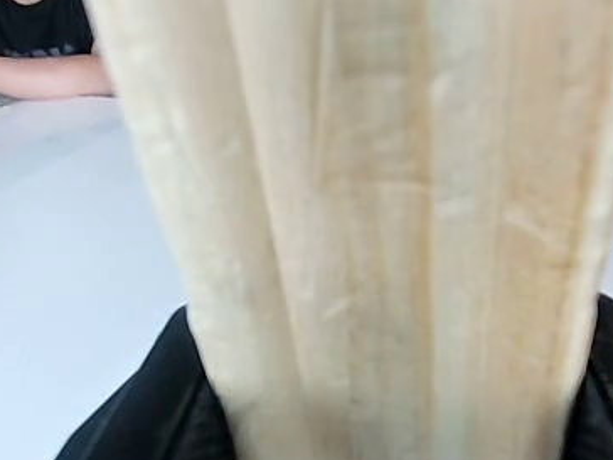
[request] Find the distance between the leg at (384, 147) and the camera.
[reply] About 5.1 centimetres from the camera.
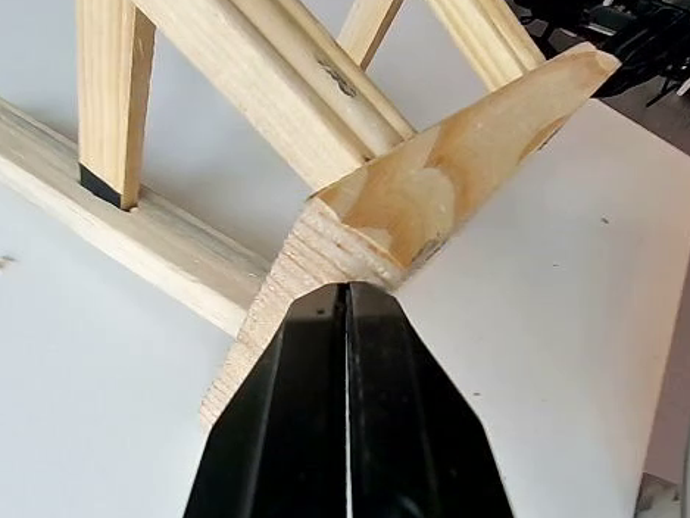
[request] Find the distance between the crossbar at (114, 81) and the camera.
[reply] About 15.7 centimetres from the camera.
